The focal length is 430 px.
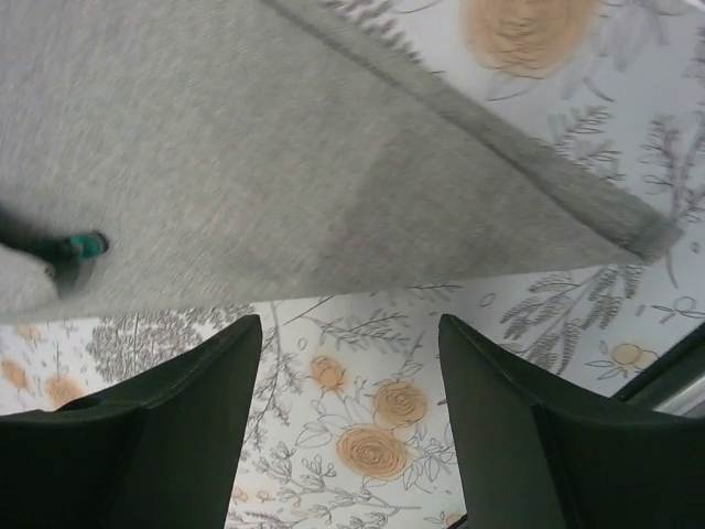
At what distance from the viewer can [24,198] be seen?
0.22 metres

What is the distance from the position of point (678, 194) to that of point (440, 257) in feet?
0.28

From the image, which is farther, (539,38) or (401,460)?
(401,460)

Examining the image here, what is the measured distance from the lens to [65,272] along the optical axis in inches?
8.54

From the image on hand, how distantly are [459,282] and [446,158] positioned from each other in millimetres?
53

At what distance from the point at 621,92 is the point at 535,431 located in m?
0.12

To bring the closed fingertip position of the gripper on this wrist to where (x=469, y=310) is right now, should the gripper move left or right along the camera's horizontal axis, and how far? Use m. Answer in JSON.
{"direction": "right", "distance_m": 0.052}

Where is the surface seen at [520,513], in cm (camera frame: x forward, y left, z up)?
(7.9, -3.1, -4.5)

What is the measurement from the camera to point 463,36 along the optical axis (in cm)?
14.4

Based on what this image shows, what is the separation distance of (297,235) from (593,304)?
0.412 feet

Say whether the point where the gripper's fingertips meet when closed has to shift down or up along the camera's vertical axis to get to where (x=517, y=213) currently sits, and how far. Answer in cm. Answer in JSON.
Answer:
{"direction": "up", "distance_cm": 4.1}

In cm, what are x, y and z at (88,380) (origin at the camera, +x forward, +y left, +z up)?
(26.8, 16.5, -7.0)

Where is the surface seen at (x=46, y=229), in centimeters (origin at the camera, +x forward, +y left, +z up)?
(22.1, 15.8, 2.0)

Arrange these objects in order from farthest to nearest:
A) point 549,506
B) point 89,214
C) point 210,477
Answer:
point 89,214
point 210,477
point 549,506

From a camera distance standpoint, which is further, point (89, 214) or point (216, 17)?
point (89, 214)

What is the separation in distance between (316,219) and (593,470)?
146 mm

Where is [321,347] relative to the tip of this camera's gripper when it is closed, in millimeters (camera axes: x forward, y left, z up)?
(65, 14, -20)

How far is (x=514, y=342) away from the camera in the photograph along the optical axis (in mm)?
189

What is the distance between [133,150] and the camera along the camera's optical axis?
0.625 feet

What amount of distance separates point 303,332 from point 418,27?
13.9 centimetres

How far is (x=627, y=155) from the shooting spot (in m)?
0.15

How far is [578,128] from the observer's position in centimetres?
14.8

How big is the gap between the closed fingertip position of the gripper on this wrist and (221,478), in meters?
0.06

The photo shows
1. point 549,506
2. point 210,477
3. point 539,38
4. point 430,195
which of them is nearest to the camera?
point 549,506

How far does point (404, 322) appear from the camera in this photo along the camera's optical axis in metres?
0.20

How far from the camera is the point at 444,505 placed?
0.24 m

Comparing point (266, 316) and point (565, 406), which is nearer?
point (565, 406)
